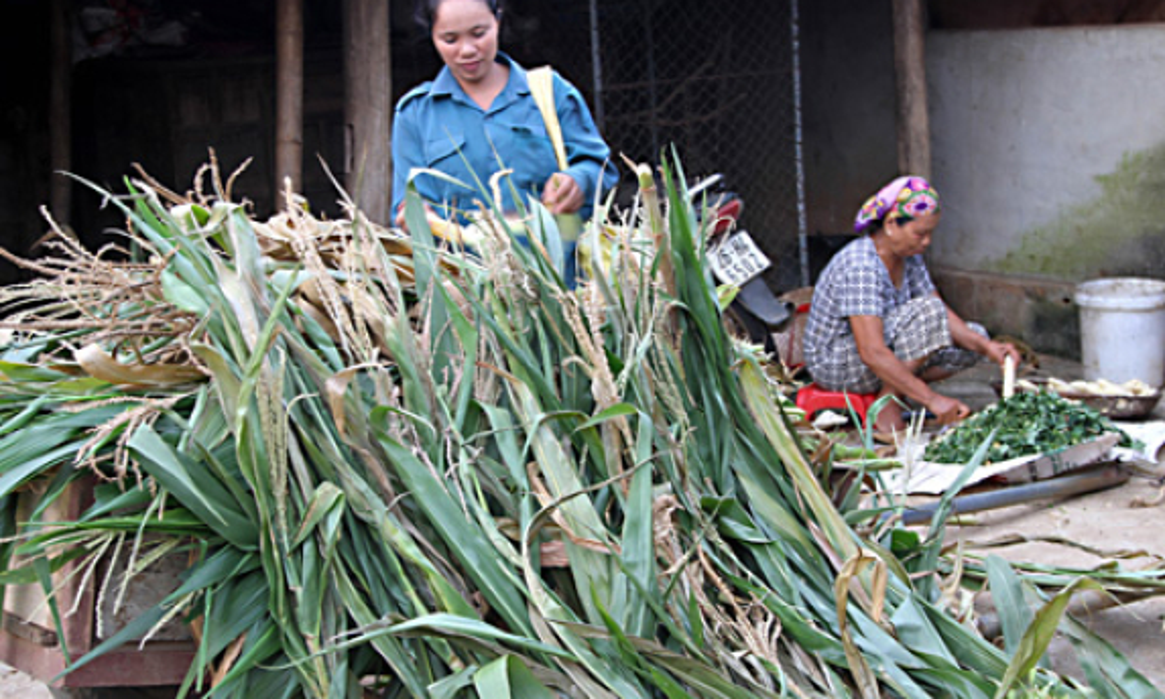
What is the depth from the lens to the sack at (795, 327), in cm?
585.9
